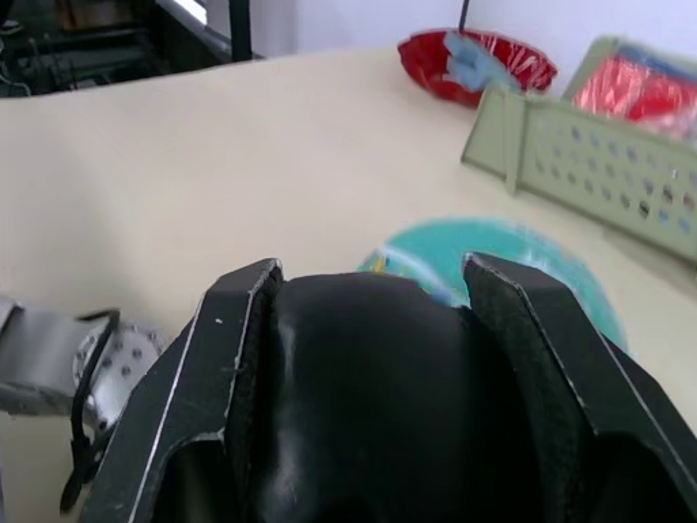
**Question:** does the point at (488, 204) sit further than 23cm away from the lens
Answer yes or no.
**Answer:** Yes.

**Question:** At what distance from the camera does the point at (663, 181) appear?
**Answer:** 49.3cm.

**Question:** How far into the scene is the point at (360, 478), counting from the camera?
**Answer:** 6.4cm.

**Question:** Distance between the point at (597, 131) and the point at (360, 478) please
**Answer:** 53.1cm.

